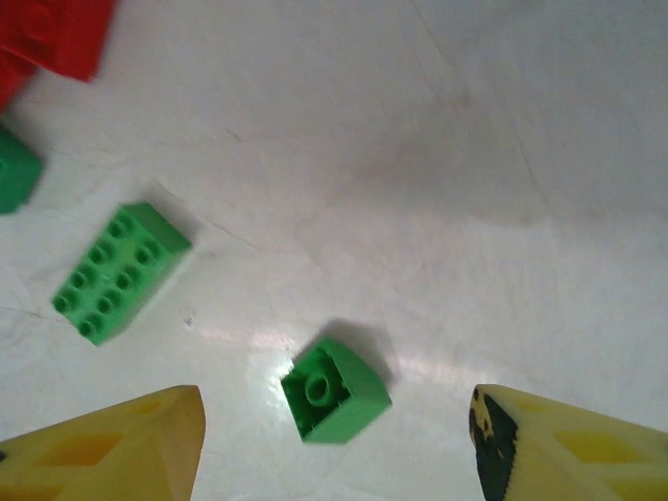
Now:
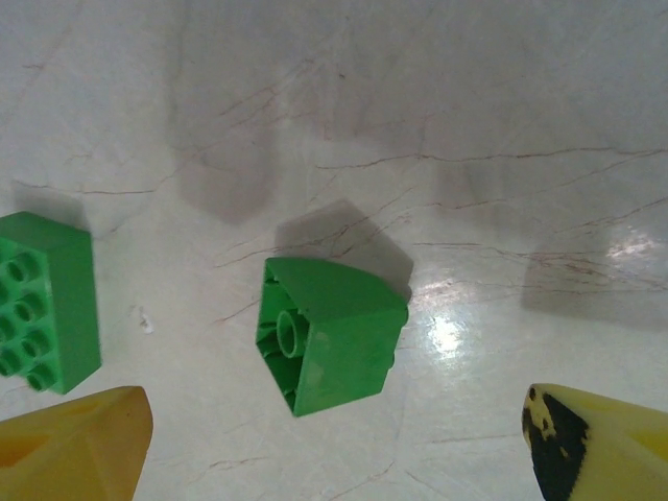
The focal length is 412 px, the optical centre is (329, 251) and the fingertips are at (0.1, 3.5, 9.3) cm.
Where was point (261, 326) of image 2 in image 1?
[292, 372]
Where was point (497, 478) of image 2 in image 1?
out of view
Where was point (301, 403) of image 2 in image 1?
[311, 436]
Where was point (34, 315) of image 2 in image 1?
[128, 287]
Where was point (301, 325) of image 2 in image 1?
[337, 390]
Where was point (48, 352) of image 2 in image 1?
[111, 312]
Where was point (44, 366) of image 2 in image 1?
[99, 320]
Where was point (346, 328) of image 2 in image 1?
[363, 405]
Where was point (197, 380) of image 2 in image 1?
[203, 379]
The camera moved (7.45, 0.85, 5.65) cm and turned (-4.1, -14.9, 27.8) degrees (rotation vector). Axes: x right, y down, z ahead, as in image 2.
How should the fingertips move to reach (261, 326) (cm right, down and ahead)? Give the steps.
Match in image 1: (292, 372)
Lens distortion: small
Without the rotation = (292, 372) rotated by (4.1, 14.9, -27.8) degrees = (450, 322)
Shift in x = 450 - 261 = 189 px
Pixels from centre = 450 - 329 = 121 px
Depth = (focal length × move right - pixels from centre × move ahead) / shift = (412 × 7.45 - 121 × 5.65) / 189 = (3069.4 - 683.65) / 189 = 2385.75 / 189 = 12.6 cm
Right of the camera = (x - centre x) × depth / focal length = (261 - 329) × 12.6 / 412 = -2.1 cm
Down from the camera = (y - centre y) × depth / focal length = (326 - 251) × 12.6 / 412 = 2.3 cm
From the fingertips = (right, down, depth) - fingertips = (-2.1, 2.3, 12.6) - (0.1, 3.5, 9.3) = (-2.2, -1.2, 3.3) cm
Between the fingers? no
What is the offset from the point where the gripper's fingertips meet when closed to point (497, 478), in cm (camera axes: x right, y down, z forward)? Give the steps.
Match in image 1: out of view, so can't triangulate
Depth ≈ 13.4 cm
Right of the camera = (x - centre x) × depth / focal length = (497 - 329) × 13.4 / 412 = 5.5 cm
Down from the camera = (y - centre y) × depth / focal length = (478 - 251) × 13.4 / 412 = 7.4 cm
From the fingertips = (right, down, depth) - fingertips = (5.5, 7.4, 13.4) - (0.1, 3.5, 9.3) = (5.4, 3.9, 4.1) cm
Between the fingers? no
